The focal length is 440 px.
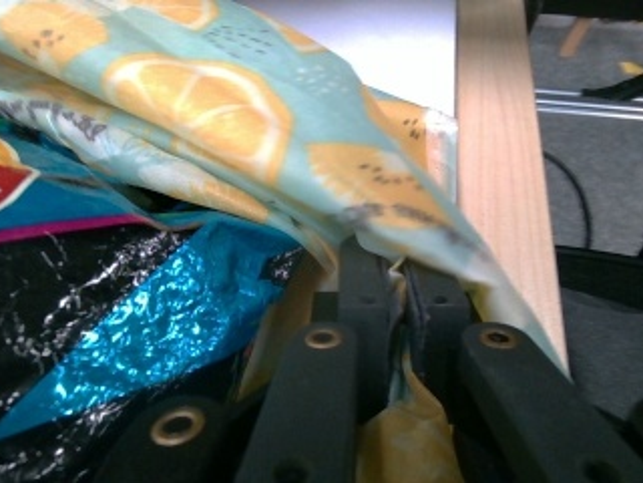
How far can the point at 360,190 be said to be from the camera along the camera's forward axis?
0.09 m

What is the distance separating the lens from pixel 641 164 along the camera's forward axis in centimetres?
100.9

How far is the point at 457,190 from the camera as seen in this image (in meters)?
0.16

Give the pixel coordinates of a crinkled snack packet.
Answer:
(119, 333)

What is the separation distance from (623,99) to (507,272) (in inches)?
48.68

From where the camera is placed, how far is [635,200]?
955mm

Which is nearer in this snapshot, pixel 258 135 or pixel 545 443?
pixel 545 443

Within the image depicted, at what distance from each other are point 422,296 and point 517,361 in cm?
2.1

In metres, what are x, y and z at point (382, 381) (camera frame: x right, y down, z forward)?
(0.011, 0.026, 0.080)

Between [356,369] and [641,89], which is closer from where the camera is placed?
[356,369]

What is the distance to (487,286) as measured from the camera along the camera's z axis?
8.8cm

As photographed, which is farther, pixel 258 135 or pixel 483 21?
pixel 483 21

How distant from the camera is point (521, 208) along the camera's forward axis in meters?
0.15

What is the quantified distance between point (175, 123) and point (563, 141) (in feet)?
3.76

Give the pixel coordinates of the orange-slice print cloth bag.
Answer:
(220, 111)

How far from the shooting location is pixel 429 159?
0.16m

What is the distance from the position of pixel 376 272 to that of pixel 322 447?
0.04 meters

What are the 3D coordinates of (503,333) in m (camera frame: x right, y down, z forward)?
(0.031, 0.016, 0.072)

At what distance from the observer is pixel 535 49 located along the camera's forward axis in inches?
47.34
